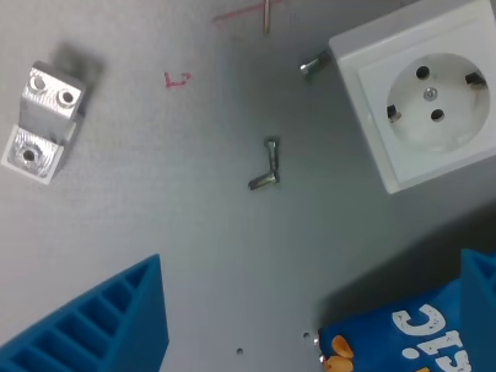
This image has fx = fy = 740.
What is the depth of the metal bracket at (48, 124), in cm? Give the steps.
Actual span ≈ 2.5 cm
Edges: (19, 115), (75, 133)
Apparent span = √((75 - 19)² + (133 - 115)²) = 59 px
Distance = focal length × actual span / apparent span = 740 × 2.5 / 59 = 31.4 cm
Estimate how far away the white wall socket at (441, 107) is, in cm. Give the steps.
Actual span ≈ 7.1 cm
Edges: (404, 9), (463, 164)
Apparent span = √((463 - 404)² + (164 - 9)²) = 166 px
Distance = focal length × actual span / apparent span = 740 × 7.1 / 166 = 31.7 cm
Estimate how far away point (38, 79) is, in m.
0.309
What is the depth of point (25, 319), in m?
0.387
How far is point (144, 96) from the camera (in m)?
0.341
